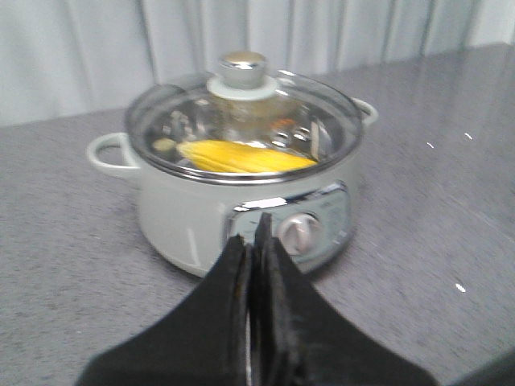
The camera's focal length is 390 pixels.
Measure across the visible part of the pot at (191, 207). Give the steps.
Real size ≈ 24.6 cm
Edge pixels: (126, 118), (354, 222)
Size in the image = √((354 − 126)² + (222 − 118)²) = 251 px
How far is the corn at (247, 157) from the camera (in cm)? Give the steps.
Real size ≈ 15.0 cm
Edge pixels: (181, 154), (312, 160)
Size in the image = √((312 − 181)² + (160 − 154)²) = 131 px
Distance = focal length × real size ÷ size in the image = 390 × 15.0 ÷ 131 = 44.7 cm
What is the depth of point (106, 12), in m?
0.646
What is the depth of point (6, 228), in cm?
46.3
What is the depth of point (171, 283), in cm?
39.6
